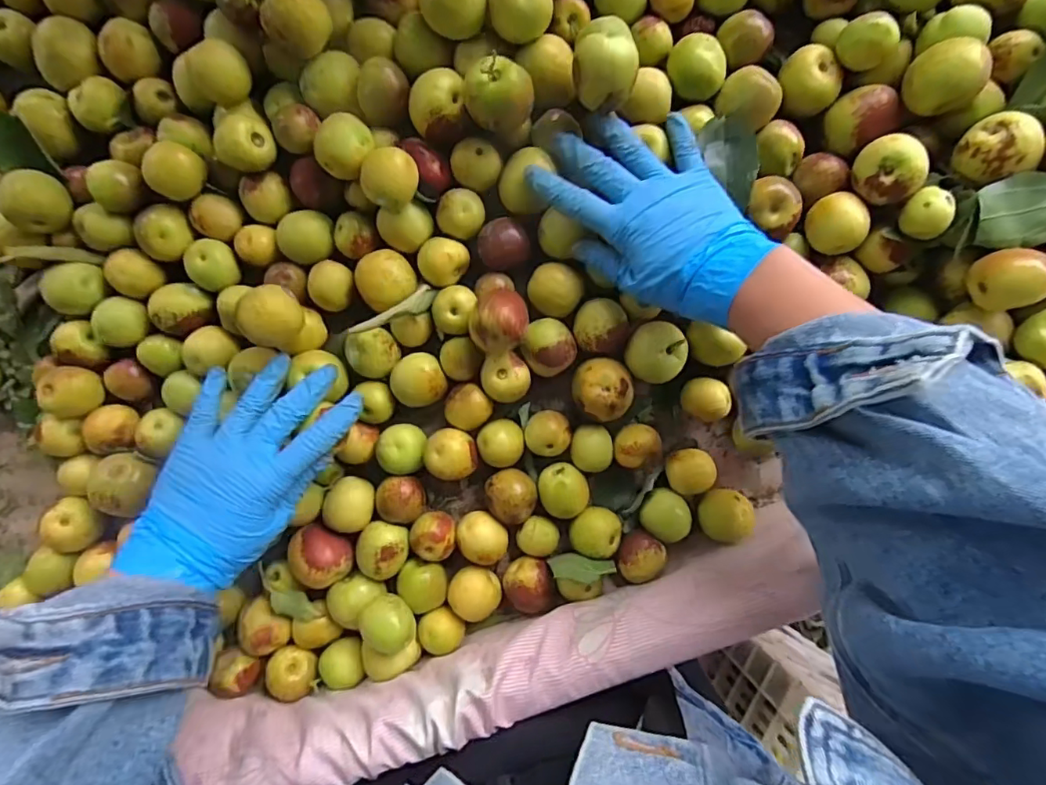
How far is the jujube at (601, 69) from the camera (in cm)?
33.2
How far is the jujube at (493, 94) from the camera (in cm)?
33.0
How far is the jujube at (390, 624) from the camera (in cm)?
36.3
